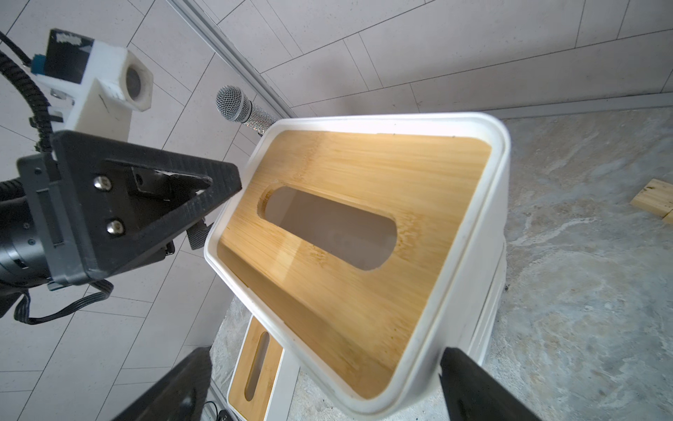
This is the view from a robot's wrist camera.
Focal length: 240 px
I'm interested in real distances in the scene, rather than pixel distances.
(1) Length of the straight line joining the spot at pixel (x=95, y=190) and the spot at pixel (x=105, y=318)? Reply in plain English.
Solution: The spot at pixel (x=105, y=318) lies at a distance from the spot at pixel (x=95, y=190) of about 24.2 in.
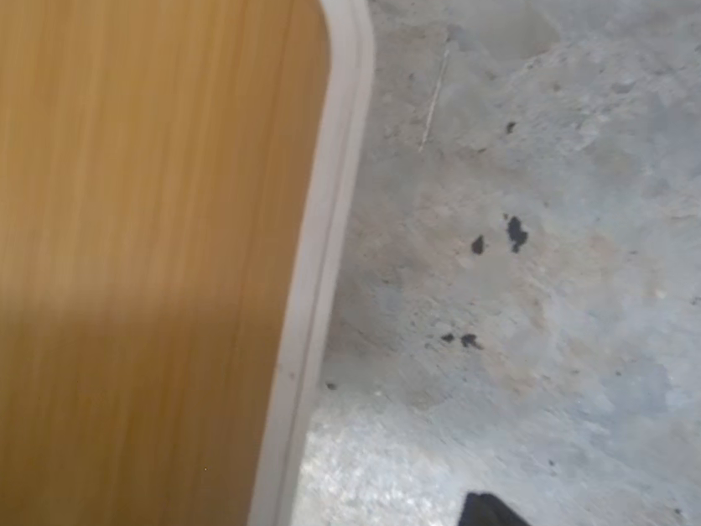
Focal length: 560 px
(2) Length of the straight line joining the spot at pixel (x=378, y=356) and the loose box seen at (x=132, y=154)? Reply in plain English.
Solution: The loose box seen at (x=132, y=154) lies at a distance from the spot at pixel (x=378, y=356) of about 3.5 in.
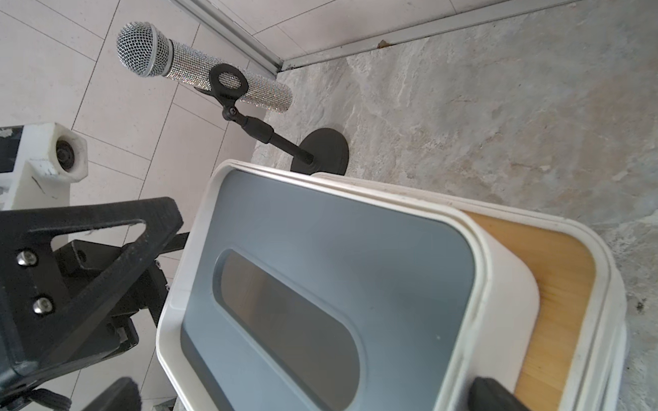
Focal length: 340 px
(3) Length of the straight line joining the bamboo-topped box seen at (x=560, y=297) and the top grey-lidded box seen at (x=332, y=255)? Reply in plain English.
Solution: The top grey-lidded box seen at (x=332, y=255) lies at a distance from the bamboo-topped box seen at (x=560, y=297) of about 3.5 in.
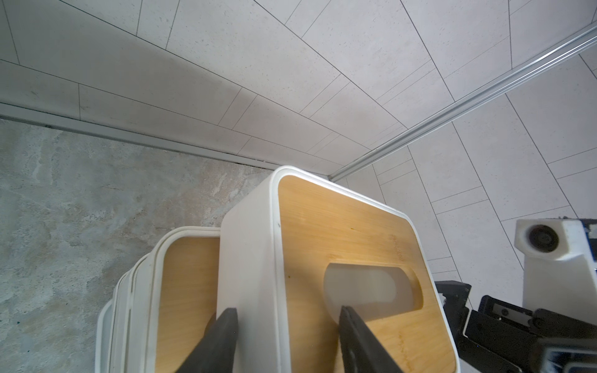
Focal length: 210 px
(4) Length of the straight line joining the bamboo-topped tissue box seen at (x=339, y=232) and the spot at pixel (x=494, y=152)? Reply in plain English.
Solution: The spot at pixel (x=494, y=152) lies at a distance from the bamboo-topped tissue box seen at (x=339, y=232) of about 27.5 in.
